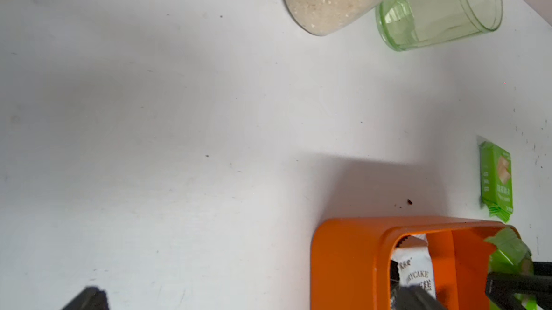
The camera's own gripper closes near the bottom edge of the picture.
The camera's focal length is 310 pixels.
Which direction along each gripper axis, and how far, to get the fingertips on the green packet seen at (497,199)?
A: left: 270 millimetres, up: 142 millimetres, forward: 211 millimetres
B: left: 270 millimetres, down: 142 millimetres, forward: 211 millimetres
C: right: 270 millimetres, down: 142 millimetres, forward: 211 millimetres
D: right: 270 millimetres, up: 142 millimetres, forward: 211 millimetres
C
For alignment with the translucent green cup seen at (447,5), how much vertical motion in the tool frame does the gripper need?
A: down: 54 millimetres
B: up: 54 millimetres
B
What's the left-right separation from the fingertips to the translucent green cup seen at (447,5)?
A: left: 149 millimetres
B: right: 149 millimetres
B
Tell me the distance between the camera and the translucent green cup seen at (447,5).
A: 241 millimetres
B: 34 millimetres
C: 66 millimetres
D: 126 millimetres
A
